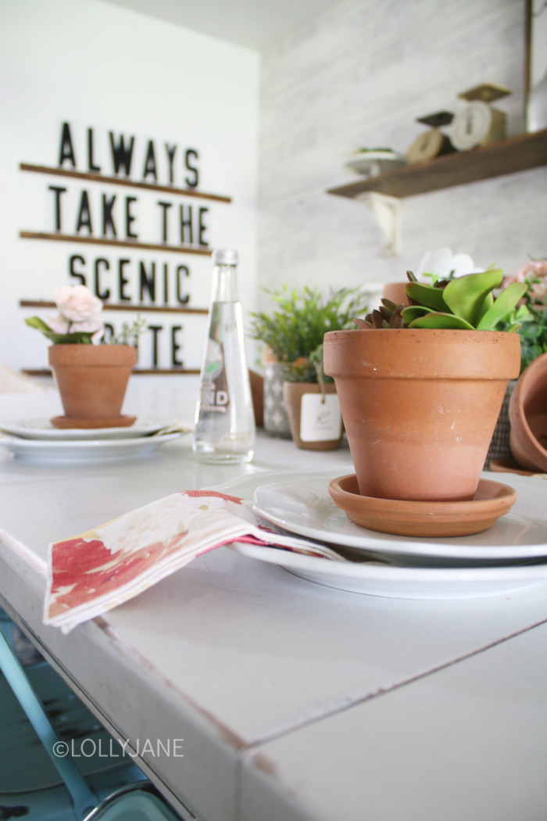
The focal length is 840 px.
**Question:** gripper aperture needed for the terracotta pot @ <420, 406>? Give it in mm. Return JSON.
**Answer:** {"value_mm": 109}

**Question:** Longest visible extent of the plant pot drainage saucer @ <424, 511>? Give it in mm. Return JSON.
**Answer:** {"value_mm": 95}

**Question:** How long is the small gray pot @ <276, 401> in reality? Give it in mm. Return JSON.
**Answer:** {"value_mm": 89}

